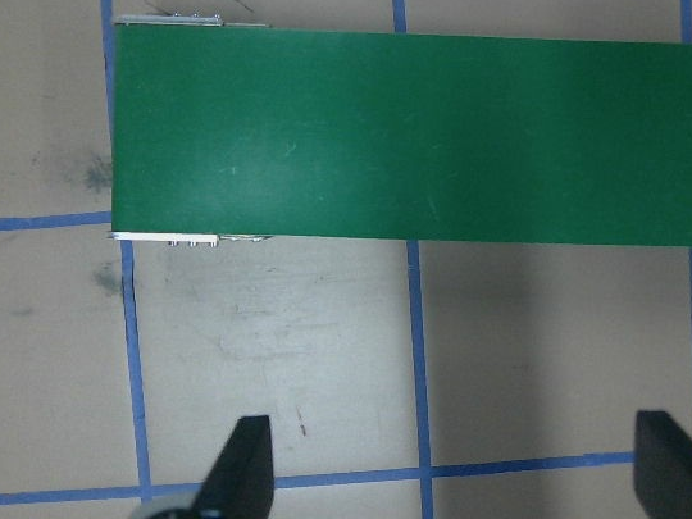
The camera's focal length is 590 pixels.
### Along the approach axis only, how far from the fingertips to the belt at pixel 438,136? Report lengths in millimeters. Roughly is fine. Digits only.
283

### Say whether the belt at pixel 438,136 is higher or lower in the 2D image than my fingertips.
higher

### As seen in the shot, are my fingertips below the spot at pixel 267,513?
no

